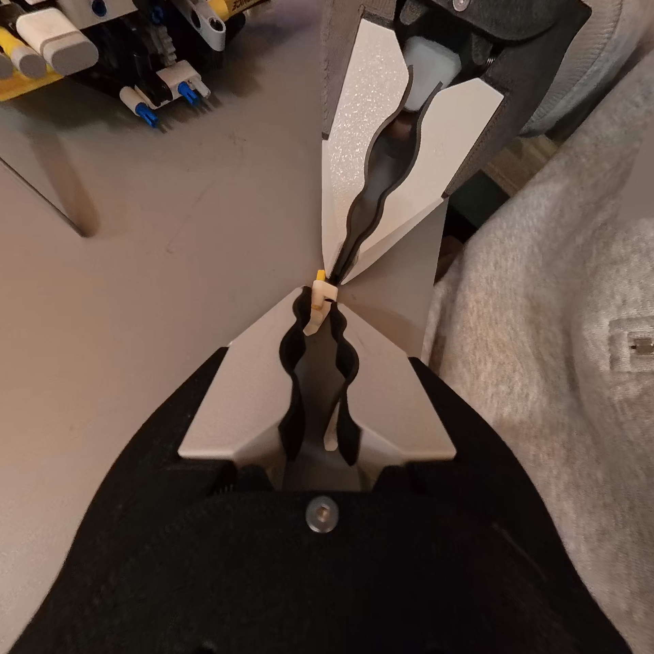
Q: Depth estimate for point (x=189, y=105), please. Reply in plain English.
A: About 14.4cm.
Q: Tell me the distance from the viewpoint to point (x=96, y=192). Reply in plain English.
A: It's about 11.8cm away.
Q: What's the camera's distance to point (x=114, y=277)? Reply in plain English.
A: 11.5cm, roughly.
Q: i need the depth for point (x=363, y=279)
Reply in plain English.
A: Estimated at 17.1cm.
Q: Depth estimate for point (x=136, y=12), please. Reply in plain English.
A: I'd estimate 10.9cm.
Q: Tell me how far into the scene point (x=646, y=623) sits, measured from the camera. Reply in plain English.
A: Its depth is about 9.4cm.
